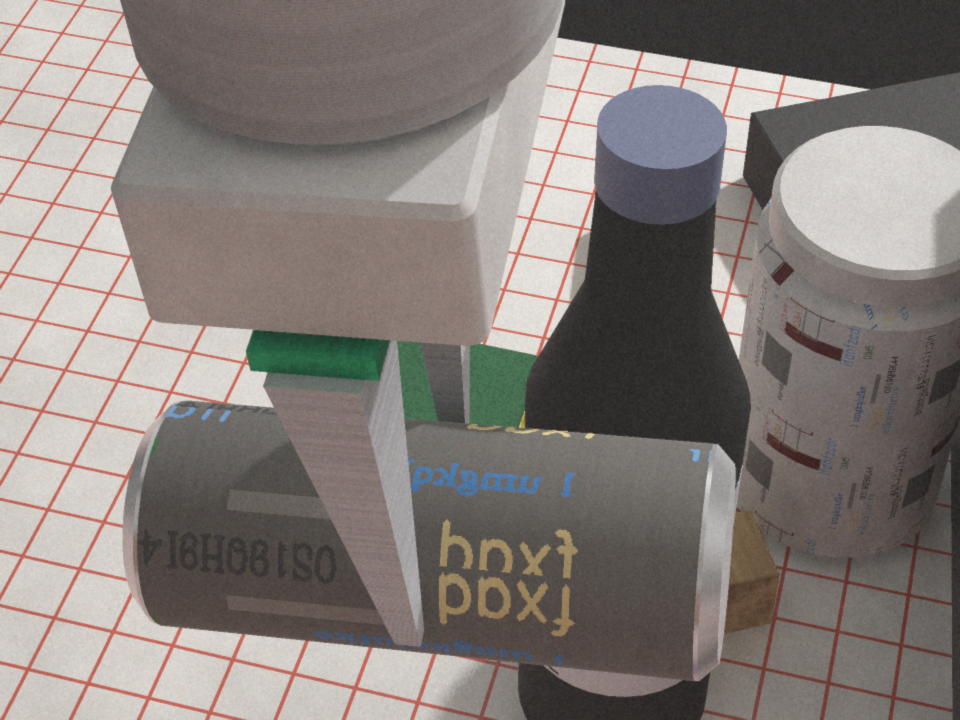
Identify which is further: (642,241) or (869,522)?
(869,522)

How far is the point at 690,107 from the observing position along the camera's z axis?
0.45 metres

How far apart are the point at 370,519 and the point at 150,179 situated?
9.1 cm

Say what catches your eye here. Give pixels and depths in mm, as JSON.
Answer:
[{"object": "can", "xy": [485, 537], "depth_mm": 415}]

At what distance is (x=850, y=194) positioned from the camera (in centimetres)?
57.3

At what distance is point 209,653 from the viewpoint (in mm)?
622

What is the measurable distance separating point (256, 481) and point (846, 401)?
228 millimetres

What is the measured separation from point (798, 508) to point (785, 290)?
0.295ft

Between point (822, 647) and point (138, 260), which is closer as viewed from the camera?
point (138, 260)

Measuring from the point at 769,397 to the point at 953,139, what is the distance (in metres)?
0.19

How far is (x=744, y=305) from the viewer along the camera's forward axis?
730 mm

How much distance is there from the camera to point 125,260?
0.75 meters

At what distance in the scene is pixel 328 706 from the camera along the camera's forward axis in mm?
608

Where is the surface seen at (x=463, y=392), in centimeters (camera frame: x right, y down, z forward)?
(-0.4, 0.7, 44.5)

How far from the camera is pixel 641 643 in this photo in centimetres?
41.4

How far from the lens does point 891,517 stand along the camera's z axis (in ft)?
2.06

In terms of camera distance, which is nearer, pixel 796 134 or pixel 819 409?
pixel 819 409

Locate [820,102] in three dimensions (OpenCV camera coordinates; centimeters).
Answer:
(13.4, -10.1, 75.9)
